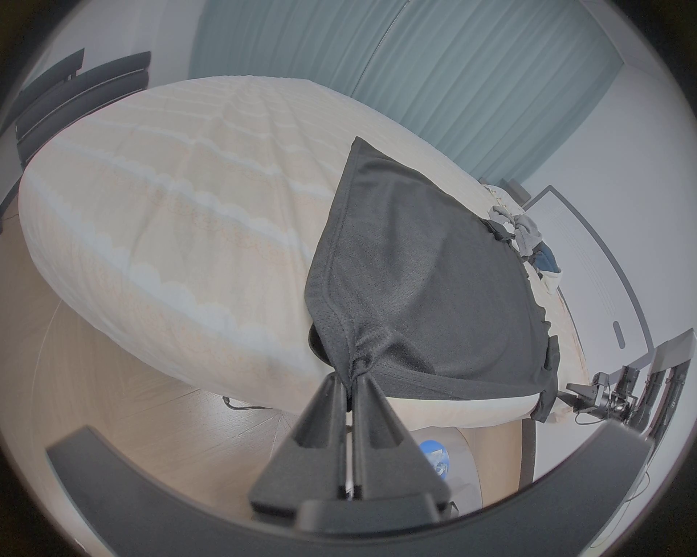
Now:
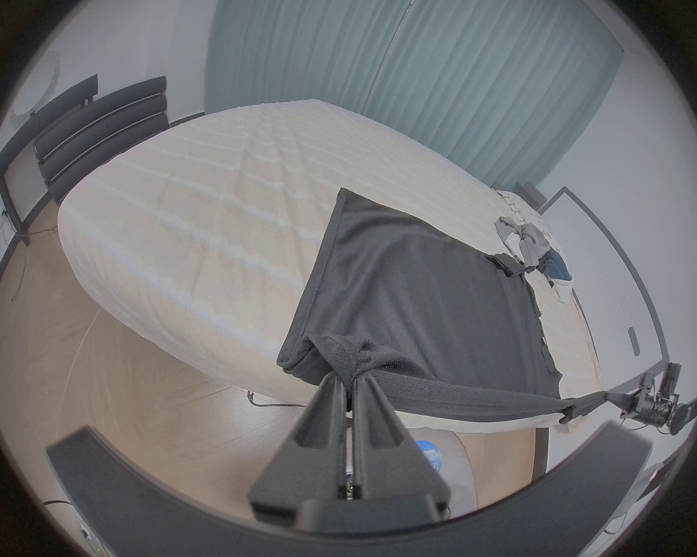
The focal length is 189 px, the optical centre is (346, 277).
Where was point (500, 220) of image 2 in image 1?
[493, 209]
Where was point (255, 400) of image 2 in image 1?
[232, 403]
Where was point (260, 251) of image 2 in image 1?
[236, 200]
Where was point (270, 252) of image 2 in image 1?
[252, 201]
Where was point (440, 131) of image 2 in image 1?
[430, 122]
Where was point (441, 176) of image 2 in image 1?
[435, 161]
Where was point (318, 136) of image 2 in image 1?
[310, 105]
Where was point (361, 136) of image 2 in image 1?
[354, 113]
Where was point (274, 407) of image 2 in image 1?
[254, 410]
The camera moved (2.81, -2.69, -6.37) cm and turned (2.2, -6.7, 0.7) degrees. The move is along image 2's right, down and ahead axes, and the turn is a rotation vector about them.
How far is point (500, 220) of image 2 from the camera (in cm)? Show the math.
Match in image 1: (493, 209)
Lens distortion: too large to triangulate
Depth ~ 59.2 cm
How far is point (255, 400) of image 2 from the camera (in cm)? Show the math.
Match in image 1: (232, 403)
Lens distortion: too large to triangulate
Depth ~ 43.8 cm
